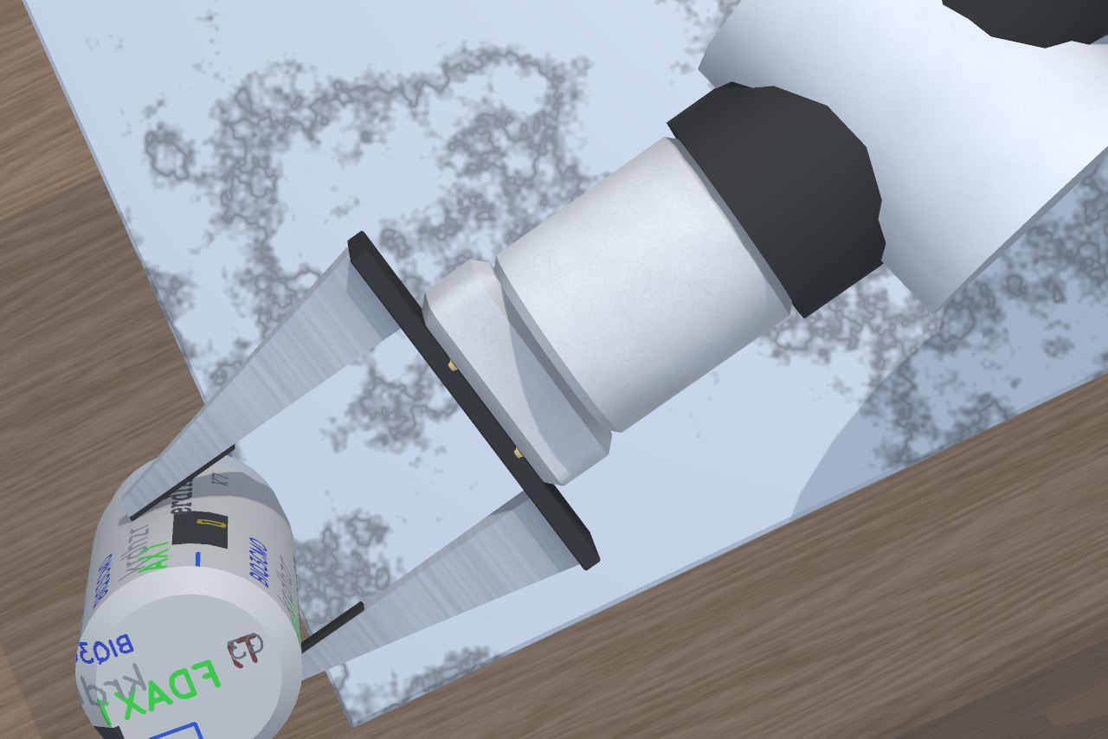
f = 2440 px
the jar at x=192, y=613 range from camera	26.8 inches
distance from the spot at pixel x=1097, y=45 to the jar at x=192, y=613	11.9 inches
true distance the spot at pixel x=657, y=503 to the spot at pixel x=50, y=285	30.4 inches
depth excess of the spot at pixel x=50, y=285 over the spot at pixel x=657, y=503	25.5 inches
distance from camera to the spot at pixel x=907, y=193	27.0 inches
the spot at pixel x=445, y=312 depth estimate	28.0 inches
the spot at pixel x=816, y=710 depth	65.9 inches
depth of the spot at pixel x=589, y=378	27.6 inches
